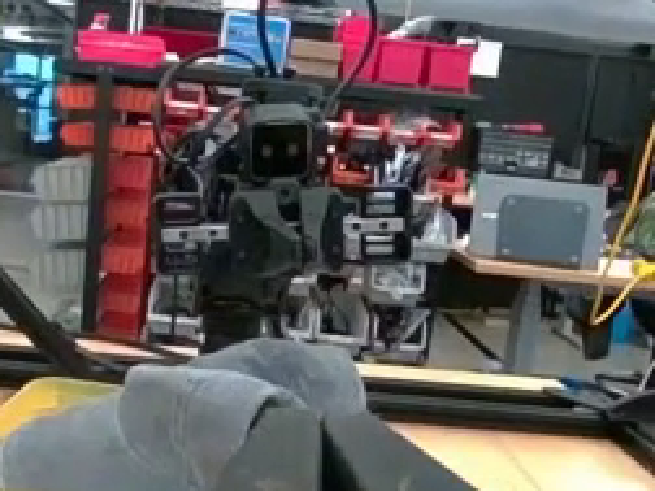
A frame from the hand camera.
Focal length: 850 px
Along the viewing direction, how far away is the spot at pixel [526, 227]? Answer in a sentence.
The estimated depth of the spot at pixel [526, 227] from the camera is 7.2 ft.
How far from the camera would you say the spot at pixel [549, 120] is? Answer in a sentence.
In this image, the depth of the spot at pixel [549, 120] is roughly 12.4 ft.
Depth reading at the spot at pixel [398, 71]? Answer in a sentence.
From the viewpoint of this photo, the spot at pixel [398, 71] is 7.0 ft away.
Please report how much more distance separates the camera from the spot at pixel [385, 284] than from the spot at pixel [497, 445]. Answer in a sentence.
The spot at pixel [385, 284] is more remote from the camera than the spot at pixel [497, 445] by 4.8 ft.
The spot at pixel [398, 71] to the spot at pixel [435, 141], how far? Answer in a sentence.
The distance from the spot at pixel [398, 71] to the spot at pixel [435, 141] is 0.7 ft.
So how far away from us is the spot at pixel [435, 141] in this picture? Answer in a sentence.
From the look of it, the spot at pixel [435, 141] is 7.1 ft from the camera.
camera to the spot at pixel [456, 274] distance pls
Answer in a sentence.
From the viewpoint of this photo, the spot at pixel [456, 274] is 7.8 ft away.
